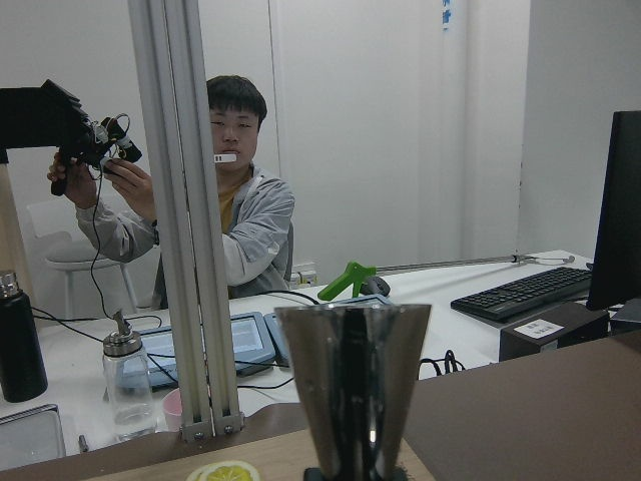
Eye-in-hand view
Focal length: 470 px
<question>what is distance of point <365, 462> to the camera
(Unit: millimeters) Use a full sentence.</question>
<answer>In camera coordinates, point <365, 462> has a depth of 124 millimeters.</answer>
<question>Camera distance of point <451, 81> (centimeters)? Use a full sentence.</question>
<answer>Point <451, 81> is at a depth of 226.5 centimeters.</answer>
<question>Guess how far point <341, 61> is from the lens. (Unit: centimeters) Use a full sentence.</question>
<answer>Point <341, 61> is at a depth of 244.2 centimeters.</answer>
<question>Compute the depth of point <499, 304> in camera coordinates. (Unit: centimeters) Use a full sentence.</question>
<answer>The camera sees point <499, 304> at a depth of 106.7 centimeters.</answer>
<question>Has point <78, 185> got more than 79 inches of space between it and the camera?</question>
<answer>no</answer>
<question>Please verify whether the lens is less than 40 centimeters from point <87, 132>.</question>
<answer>no</answer>
